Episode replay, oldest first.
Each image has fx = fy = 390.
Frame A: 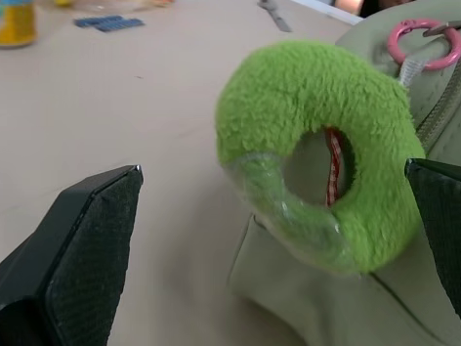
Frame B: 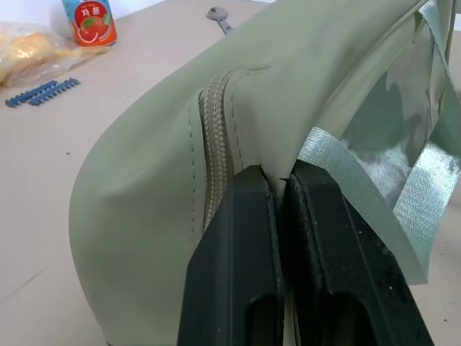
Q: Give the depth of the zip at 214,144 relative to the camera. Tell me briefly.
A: 10.0 centimeters.
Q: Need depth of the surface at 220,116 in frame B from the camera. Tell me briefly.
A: Maybe 9.9 centimeters.
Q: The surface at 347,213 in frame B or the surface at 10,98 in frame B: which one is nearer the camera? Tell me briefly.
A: Closer: the surface at 347,213 in frame B
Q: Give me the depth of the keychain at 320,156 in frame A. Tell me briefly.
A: Somewhere near 12.6 centimeters.
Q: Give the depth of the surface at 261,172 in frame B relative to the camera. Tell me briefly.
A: Roughly 8.9 centimeters from the viewpoint.
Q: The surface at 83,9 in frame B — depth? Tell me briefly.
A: Roughly 53.4 centimeters.
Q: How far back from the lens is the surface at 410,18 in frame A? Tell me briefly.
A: Maybe 14.0 centimeters.
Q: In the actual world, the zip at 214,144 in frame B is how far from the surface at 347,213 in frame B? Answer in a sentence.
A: The distance is about 4.3 centimeters.
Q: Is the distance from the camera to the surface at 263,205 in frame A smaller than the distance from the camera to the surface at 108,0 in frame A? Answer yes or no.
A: Yes.
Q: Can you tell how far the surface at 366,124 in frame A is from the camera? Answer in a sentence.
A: The camera is 11.3 centimeters from the surface at 366,124 in frame A.
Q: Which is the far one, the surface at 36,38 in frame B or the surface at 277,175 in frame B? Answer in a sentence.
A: My answer is the surface at 36,38 in frame B.
